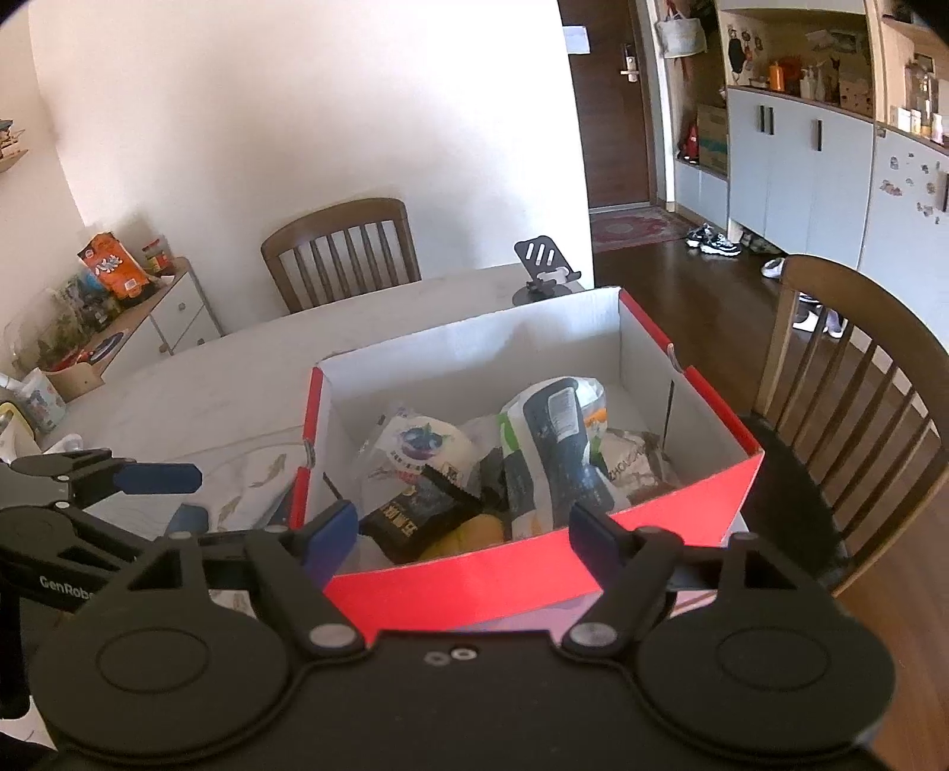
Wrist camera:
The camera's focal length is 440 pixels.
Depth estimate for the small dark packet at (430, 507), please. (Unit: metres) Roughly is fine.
Approximately 0.27m.

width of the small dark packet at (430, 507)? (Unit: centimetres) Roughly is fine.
Approximately 4cm.

